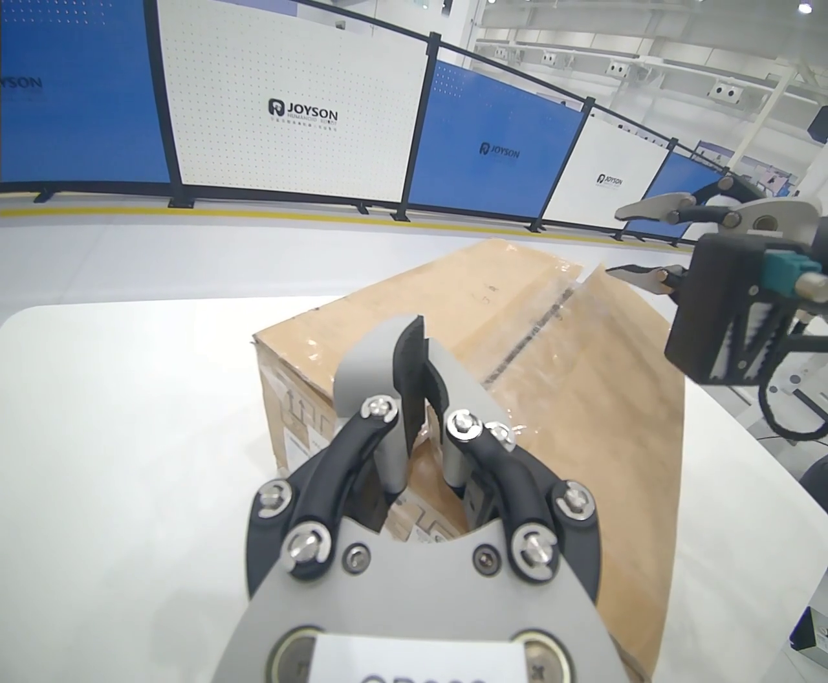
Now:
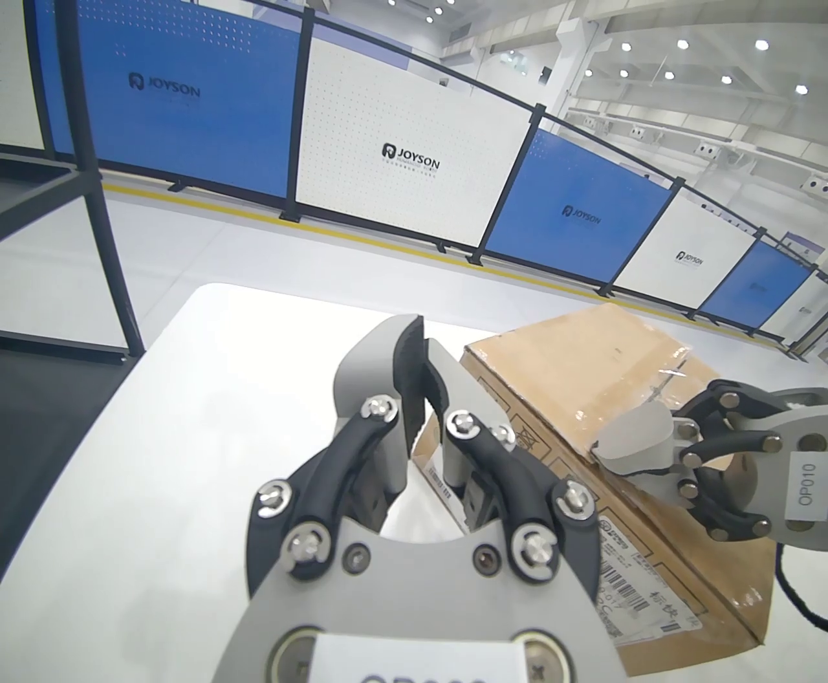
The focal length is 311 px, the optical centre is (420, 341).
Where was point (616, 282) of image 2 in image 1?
[544, 215]
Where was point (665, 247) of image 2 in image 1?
[585, 172]
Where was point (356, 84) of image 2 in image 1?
[219, 35]
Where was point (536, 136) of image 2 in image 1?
[436, 70]
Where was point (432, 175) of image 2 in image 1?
[332, 128]
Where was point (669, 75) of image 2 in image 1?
out of view
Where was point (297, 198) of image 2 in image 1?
[184, 180]
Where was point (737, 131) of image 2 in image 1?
[643, 46]
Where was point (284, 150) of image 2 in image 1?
[153, 125]
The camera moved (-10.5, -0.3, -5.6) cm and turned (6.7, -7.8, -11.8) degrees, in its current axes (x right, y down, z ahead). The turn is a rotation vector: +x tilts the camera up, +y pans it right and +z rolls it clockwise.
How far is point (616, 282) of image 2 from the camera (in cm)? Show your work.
Match in image 1: (544, 215)
Lens distortion: small
With the camera's turn undone = (544, 215) rotated by (-6.7, 7.8, 11.8) degrees = (611, 281)
Shift in x = 611 - 616 = -5 px, too small to triangulate
Depth: about 310.4 cm
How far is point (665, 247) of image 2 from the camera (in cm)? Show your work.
Match in image 1: (585, 172)
Lens distortion: too large to triangulate
Depth: about 288.1 cm
